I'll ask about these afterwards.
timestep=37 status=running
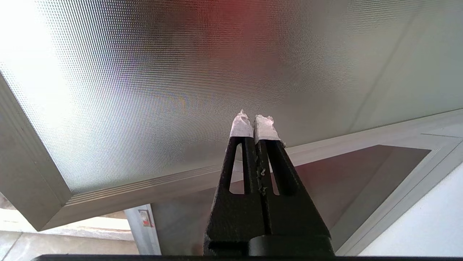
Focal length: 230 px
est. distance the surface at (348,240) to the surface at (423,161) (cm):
36.7
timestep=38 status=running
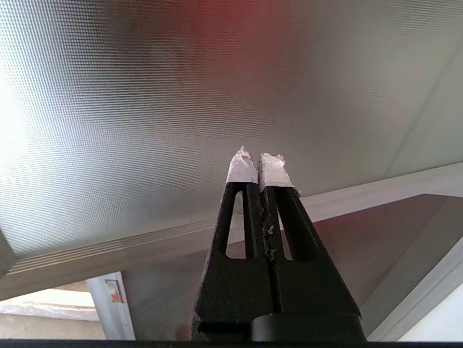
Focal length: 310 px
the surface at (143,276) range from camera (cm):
56.4
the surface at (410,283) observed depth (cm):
56.5
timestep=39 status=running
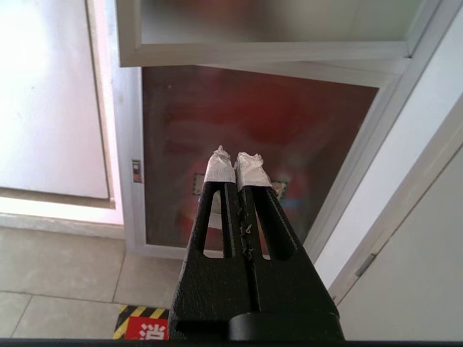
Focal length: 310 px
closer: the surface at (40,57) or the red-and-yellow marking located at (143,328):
surface at (40,57)
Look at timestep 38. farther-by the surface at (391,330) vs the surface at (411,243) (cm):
19.1
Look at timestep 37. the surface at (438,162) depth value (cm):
43.4
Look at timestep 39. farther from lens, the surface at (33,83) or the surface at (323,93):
surface at (33,83)
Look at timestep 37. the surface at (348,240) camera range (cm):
68.7
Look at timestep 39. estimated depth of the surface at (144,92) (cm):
72.5
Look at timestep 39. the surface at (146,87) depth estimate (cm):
71.8
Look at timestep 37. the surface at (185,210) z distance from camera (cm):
57.3
